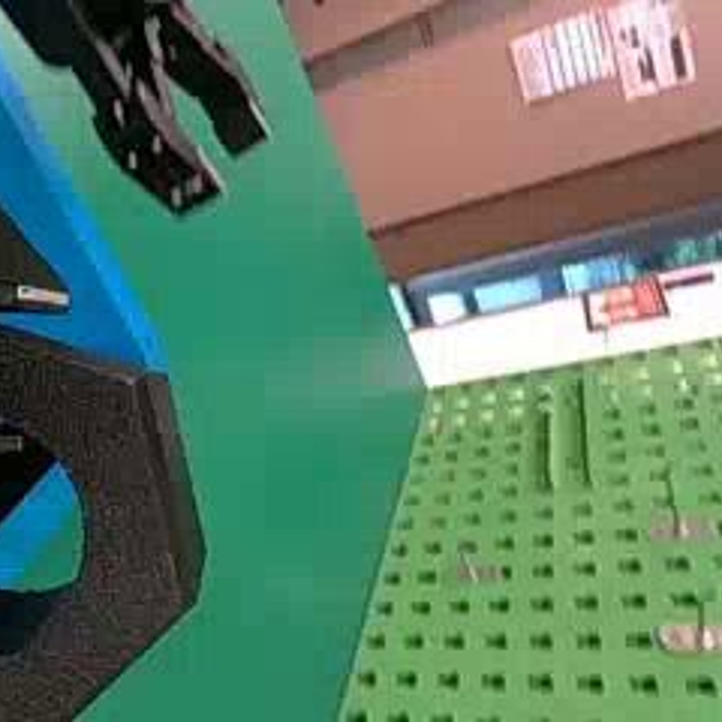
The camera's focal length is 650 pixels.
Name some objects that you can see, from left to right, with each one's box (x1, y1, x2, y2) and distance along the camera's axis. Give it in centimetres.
white paper sheet: [511, 9, 617, 105]; 214.0 cm
red and white sign: [584, 277, 668, 331]; 141.8 cm

